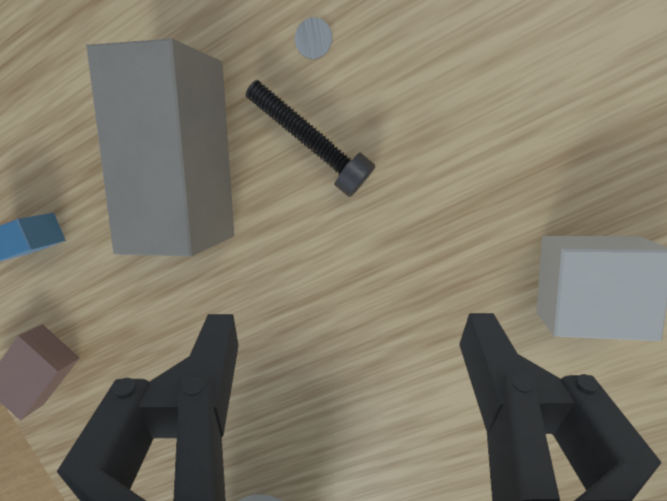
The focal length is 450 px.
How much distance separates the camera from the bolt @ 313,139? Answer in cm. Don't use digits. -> twenty-four centimetres
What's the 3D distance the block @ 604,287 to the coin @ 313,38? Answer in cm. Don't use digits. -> nineteen centimetres
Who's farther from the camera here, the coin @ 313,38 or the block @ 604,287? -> the coin
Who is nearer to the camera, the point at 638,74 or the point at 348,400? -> the point at 638,74
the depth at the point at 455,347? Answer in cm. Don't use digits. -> twenty-seven centimetres
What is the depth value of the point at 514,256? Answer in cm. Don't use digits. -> twenty-five centimetres
